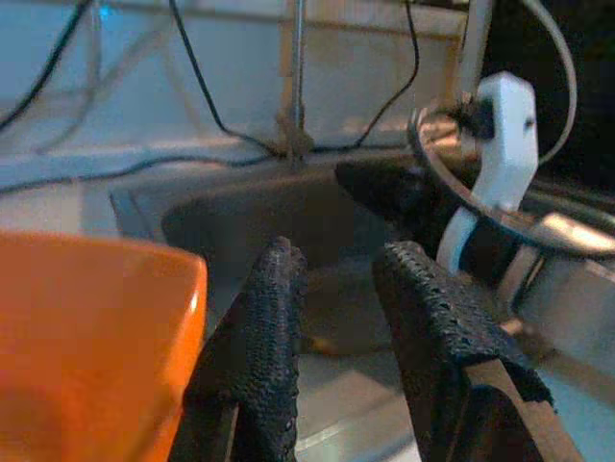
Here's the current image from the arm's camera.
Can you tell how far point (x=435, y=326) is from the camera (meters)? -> 0.067
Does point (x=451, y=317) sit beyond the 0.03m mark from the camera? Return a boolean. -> True
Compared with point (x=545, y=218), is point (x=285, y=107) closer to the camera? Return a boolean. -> False
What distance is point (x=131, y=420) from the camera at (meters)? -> 0.107
